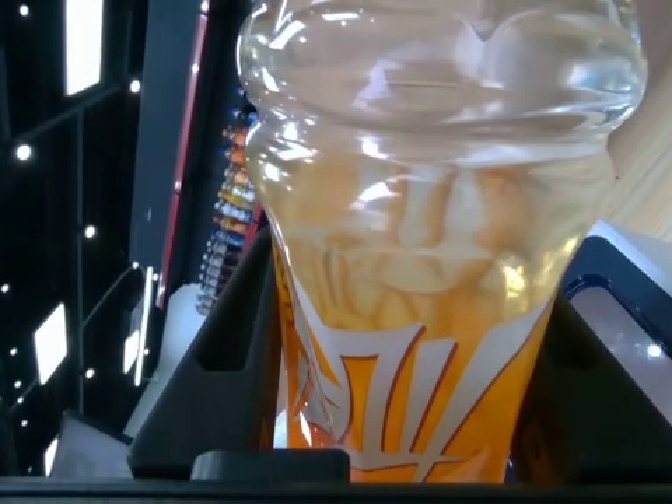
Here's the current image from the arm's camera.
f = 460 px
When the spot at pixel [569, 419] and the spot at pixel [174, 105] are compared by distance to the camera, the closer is the spot at pixel [569, 419].
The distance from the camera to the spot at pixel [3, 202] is 2.94 meters.
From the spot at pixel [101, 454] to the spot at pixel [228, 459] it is 0.70 meters.
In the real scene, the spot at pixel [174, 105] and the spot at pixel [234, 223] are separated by 0.55 meters, point to point.
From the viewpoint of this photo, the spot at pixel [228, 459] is 0.06 meters away.
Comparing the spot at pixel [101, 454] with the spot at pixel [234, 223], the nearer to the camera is the spot at pixel [101, 454].
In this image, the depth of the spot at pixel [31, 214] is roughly 3.17 meters.
